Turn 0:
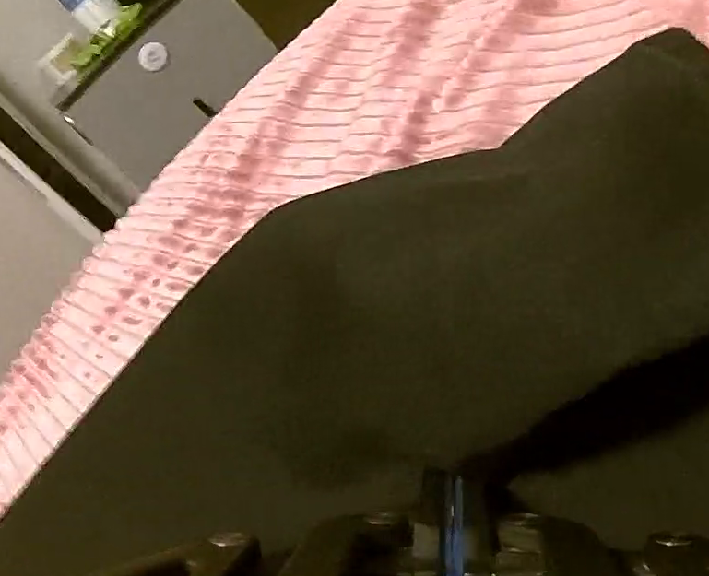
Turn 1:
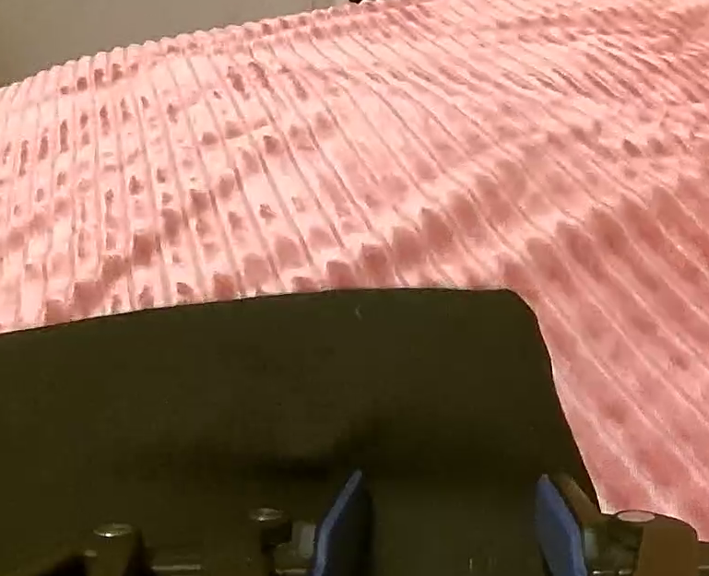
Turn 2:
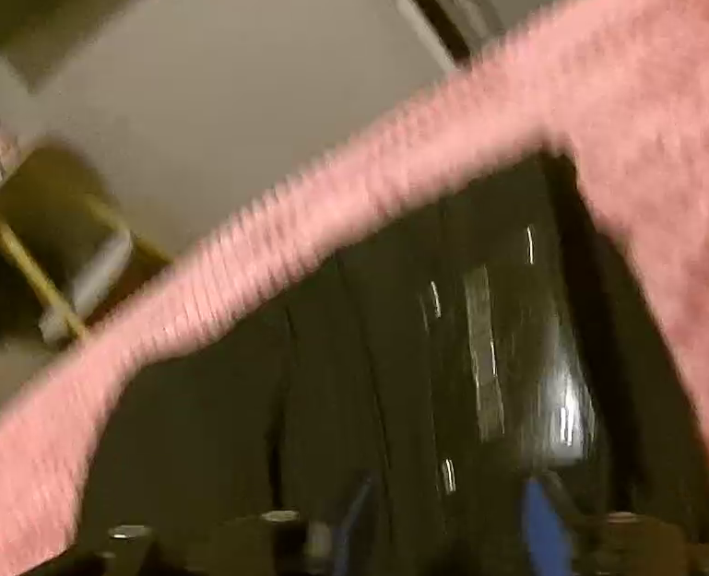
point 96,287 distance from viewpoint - 6ft.
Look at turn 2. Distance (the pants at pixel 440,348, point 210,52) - 6ft.
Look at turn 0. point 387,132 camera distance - 1ft.
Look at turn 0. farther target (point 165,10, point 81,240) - Point 81,240.
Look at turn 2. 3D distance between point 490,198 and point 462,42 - 5ft.
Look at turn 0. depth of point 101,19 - 5ft.
